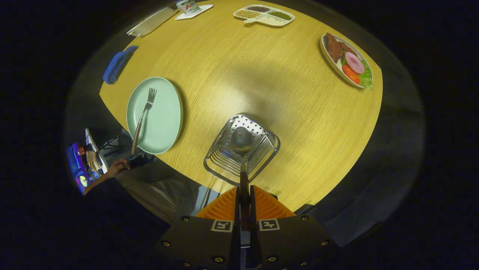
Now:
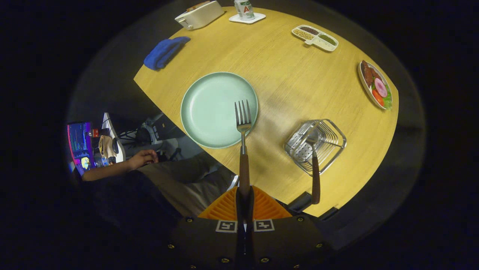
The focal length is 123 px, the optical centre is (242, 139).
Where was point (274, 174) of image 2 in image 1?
[219, 173]
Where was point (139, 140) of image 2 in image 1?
[122, 146]
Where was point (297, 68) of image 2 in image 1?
[230, 51]
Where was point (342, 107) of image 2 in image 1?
[296, 88]
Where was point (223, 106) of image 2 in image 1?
[157, 110]
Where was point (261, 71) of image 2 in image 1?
[189, 65]
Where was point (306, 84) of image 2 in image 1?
[241, 68]
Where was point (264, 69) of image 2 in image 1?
[192, 62]
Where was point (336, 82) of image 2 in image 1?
[287, 58]
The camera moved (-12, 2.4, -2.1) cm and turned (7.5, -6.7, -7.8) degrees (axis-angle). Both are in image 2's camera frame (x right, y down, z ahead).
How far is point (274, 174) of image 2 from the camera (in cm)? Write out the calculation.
In image 1: (219, 173)
Lens distortion: too large to triangulate
Depth ≈ 29.2 cm
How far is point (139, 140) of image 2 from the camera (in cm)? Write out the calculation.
In image 1: (122, 146)
Lens distortion: too large to triangulate
Depth ≈ 113.9 cm
